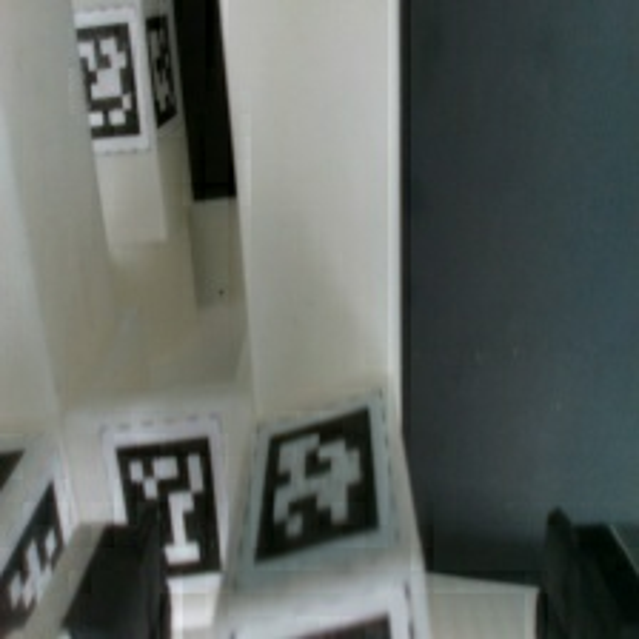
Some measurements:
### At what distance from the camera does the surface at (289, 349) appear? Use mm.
94 mm.

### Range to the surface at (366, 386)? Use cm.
9.5 cm.

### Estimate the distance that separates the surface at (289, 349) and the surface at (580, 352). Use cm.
16.0 cm.

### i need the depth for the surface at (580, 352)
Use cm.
20.0 cm.

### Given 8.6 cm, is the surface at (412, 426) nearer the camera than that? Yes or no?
No.

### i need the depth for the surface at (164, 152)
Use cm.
16.8 cm.

